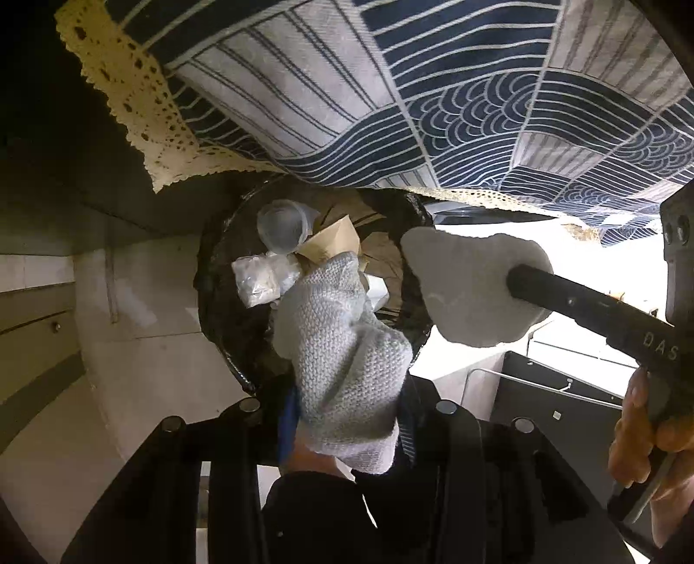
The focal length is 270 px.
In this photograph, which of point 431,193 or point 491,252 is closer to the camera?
point 491,252

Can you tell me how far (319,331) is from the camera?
9.2 centimetres

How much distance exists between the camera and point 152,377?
602 mm

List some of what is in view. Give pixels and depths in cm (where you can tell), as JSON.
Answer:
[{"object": "dark wire-framed box", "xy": [555, 391]}, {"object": "white knitted cloth", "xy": [348, 338], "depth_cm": 9.4}, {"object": "black-lined trash bin", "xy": [217, 304], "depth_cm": 19.5}, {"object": "clear plastic cup", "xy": [282, 226]}, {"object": "clear plastic wrapper", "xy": [261, 277]}]

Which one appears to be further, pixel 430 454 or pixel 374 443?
pixel 374 443

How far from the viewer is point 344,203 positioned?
0.284 m

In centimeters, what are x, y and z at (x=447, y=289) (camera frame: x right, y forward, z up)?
(5.1, 13.2, 0.0)

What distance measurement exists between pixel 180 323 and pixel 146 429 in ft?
1.337

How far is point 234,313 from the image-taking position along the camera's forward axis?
0.224 meters

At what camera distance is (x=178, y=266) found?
614mm

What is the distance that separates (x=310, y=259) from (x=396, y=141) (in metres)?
0.198

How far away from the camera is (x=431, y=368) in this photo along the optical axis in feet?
3.213

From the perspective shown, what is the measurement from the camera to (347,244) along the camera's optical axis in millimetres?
301

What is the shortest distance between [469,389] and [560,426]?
479 millimetres

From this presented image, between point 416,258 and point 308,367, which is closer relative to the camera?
point 308,367

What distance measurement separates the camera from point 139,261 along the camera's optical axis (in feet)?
1.849

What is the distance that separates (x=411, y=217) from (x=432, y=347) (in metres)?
0.812

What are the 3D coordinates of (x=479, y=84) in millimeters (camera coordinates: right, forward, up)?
(57, 81, 90)
